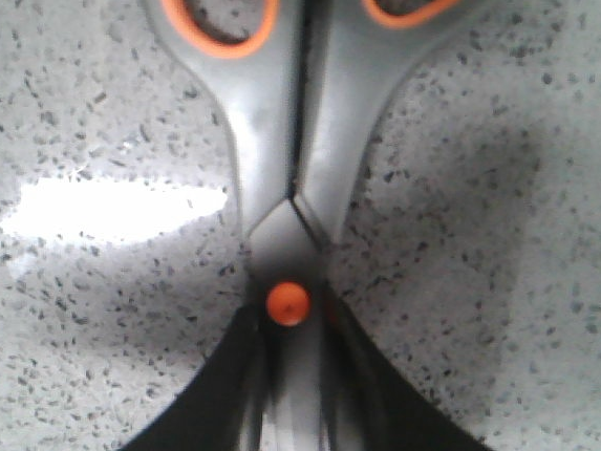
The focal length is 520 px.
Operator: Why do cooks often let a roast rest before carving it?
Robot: Resting helps the meat hold on to its juices when it is cut.
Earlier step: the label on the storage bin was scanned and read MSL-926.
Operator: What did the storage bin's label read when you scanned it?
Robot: The storage bin's label read MSL-926.
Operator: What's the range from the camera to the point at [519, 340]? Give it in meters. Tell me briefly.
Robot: Maybe 0.130 metres.
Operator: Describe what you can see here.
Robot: A pair of grey scissors with orange details lies on a pale speckled surface with a bright reflection on the left, and dark gripper fingers reach in from the bottom.
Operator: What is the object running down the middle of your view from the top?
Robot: It is a pair of scissors.
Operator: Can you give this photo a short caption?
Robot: Grey and orange scissors lying on a speckled surface, with dark gripper fingers below.
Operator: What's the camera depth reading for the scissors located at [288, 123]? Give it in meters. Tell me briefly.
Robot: Looks like 0.102 metres.
